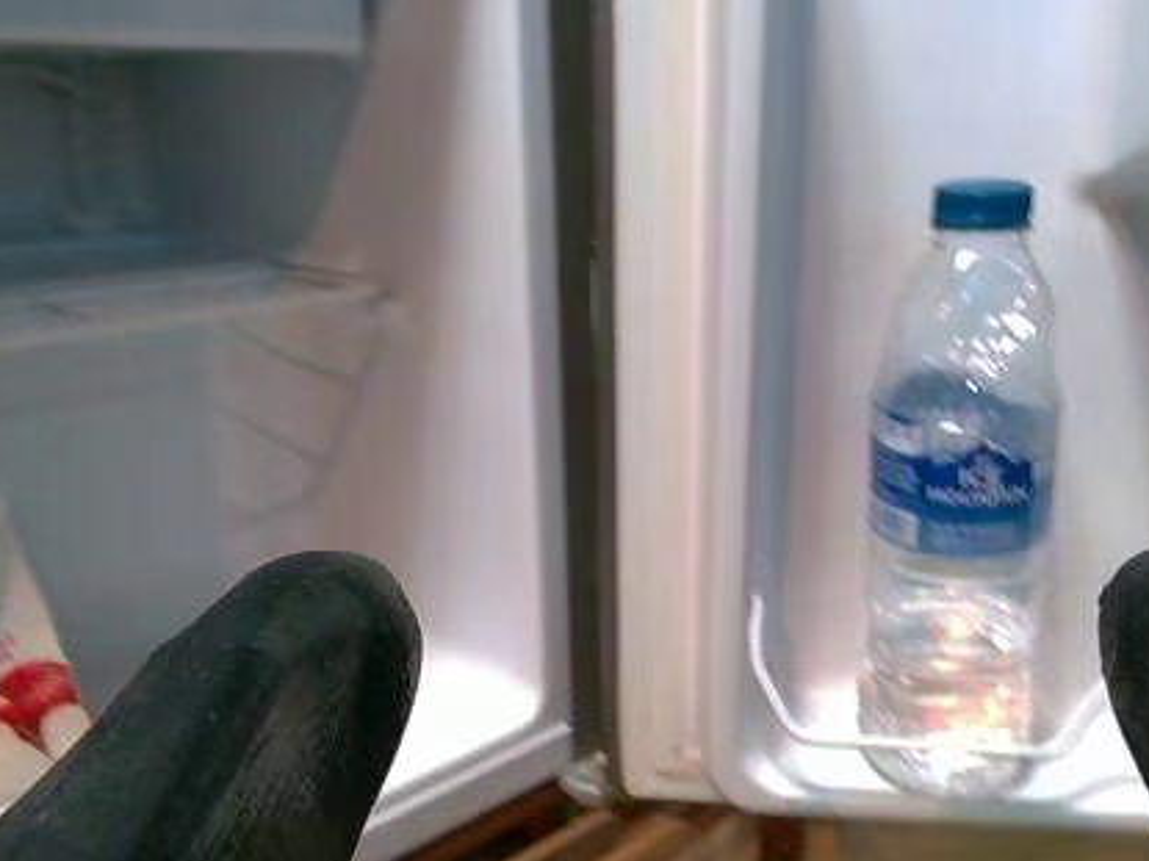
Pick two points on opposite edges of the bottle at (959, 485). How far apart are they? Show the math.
Actual size ~ 5.8 cm
Endpoints: (871, 481), (1050, 491)
Size in the image = sqrt((1050 - 871)**2 + (491 - 481)**2) = 179 px
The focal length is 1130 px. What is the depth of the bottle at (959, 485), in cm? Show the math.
Depth = focal length * actual size / size in the image = 1130 * 5.8 / 179 = 36.6 cm
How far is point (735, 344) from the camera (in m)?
0.385
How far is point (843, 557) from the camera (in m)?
0.439
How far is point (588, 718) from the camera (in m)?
0.528
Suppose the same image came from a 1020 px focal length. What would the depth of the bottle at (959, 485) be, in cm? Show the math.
Depth = focal length * actual size / size in the image = 1020 * 5.8 / 179 = 33.1 cm
